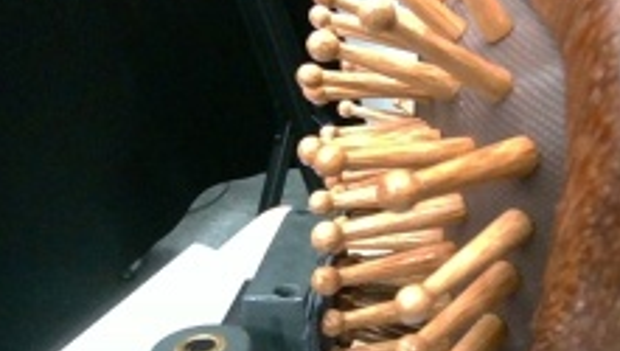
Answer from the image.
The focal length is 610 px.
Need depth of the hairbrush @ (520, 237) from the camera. 72 mm
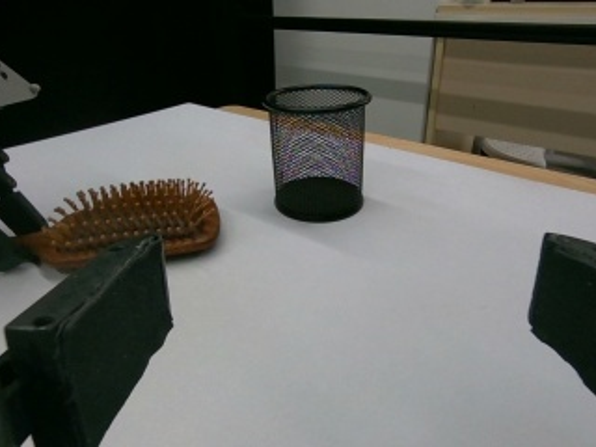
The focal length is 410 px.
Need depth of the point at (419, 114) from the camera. 1498 mm
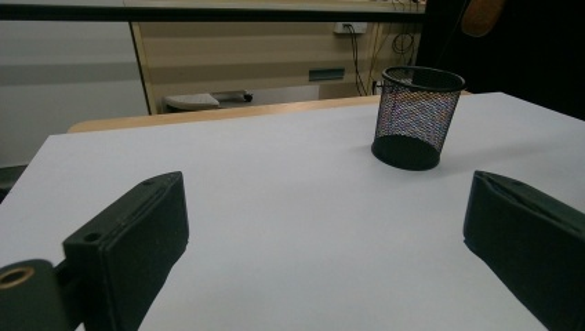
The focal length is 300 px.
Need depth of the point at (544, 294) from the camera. 68 mm
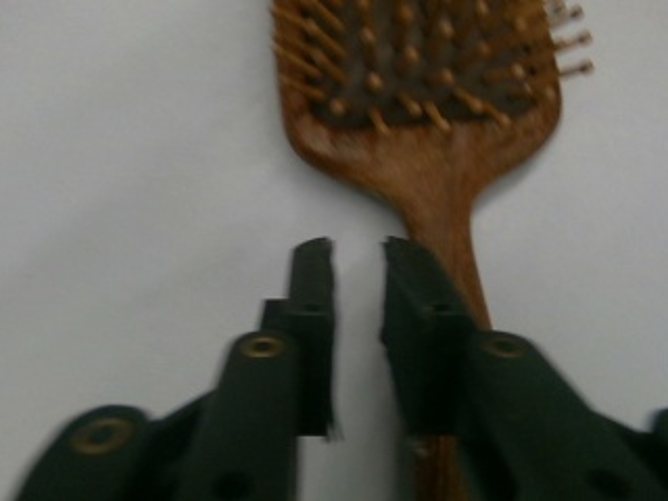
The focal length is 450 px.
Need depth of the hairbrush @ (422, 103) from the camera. 132 mm
